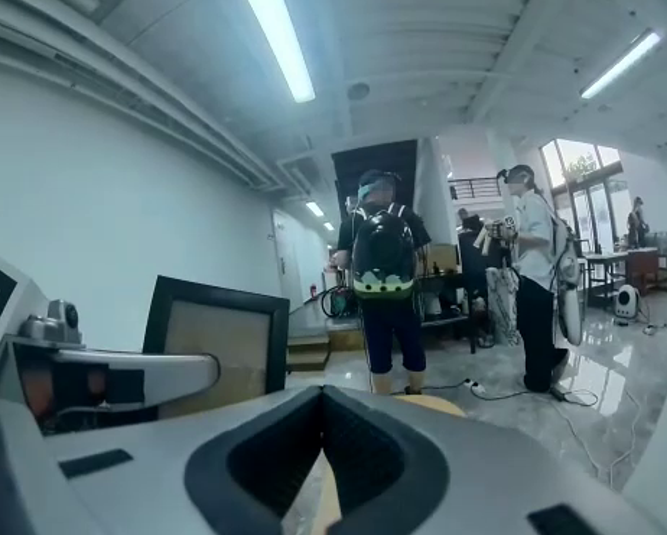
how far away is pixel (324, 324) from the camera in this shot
121.8 inches
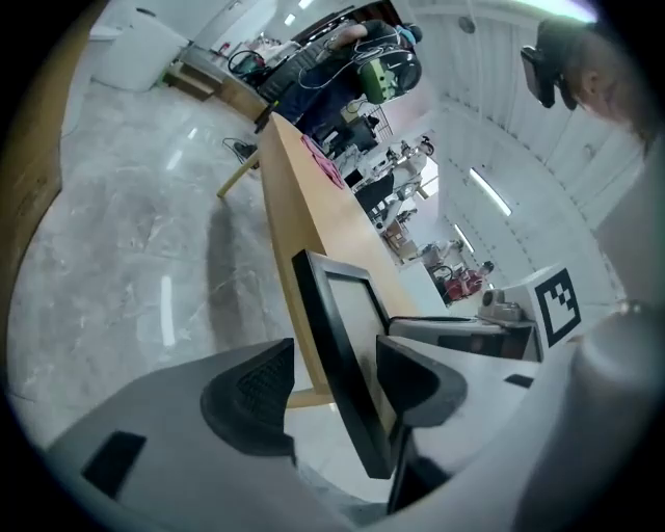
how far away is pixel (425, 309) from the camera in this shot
38.9 inches
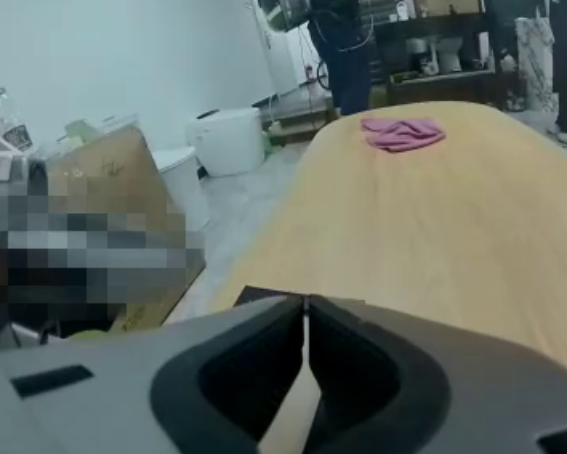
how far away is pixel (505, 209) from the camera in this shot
8.2 inches
